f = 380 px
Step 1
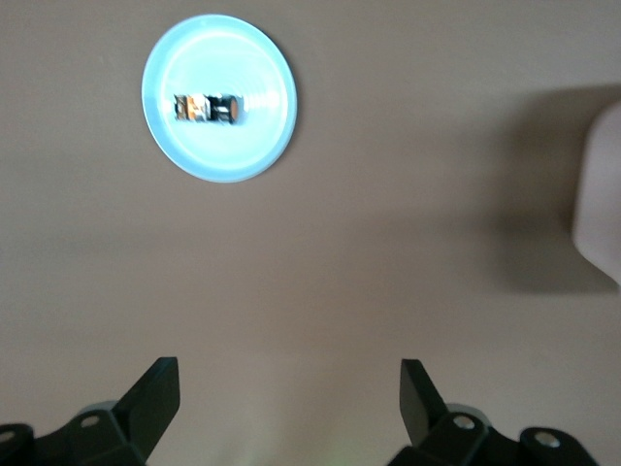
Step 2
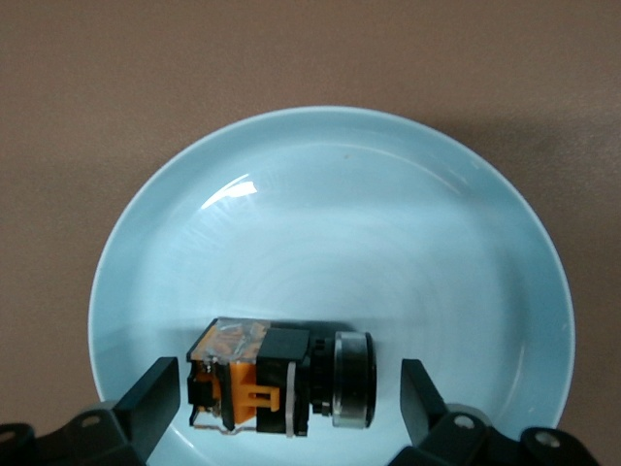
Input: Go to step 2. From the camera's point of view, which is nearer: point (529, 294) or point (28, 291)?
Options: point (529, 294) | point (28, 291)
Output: point (529, 294)
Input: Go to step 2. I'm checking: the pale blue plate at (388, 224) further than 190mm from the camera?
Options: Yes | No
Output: No
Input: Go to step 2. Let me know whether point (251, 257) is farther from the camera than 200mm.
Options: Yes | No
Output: No
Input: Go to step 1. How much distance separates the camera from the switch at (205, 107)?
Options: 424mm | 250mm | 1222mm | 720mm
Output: 424mm
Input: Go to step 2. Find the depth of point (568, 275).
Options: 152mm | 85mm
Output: 152mm
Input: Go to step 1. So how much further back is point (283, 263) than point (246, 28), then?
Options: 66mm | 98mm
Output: 98mm
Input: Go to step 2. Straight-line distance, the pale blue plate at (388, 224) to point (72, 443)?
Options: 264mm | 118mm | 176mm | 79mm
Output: 118mm
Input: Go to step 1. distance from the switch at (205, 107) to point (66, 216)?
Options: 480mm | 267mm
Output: 267mm
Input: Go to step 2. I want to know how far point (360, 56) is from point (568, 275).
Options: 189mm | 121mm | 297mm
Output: 121mm
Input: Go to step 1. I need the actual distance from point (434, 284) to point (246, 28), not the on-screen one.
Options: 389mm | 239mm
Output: 389mm
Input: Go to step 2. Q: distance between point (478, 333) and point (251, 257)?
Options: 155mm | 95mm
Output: 95mm
